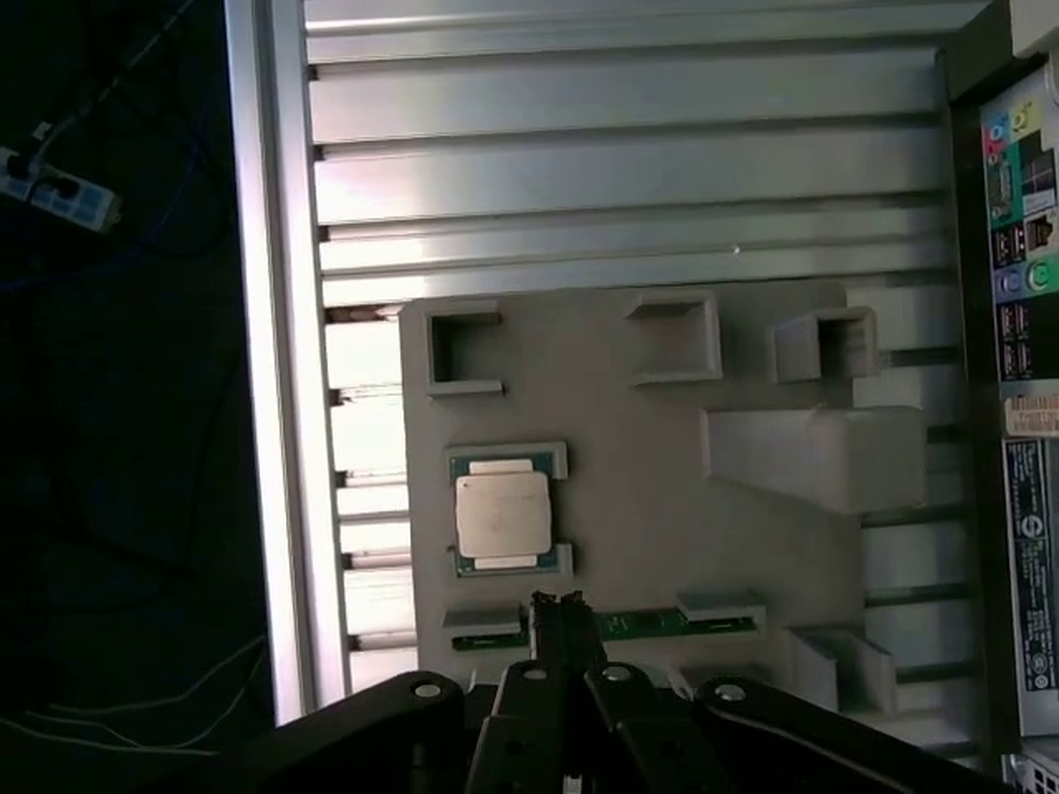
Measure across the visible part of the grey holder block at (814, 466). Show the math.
Physical size ≈ 2.7 cm
Edge pixels: (813, 411), (815, 503)
Apparent size = √((815 - 813)² + (503 - 411)²) = 92 px
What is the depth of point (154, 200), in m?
1.127
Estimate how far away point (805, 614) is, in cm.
31.5
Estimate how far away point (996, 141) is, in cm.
29.8
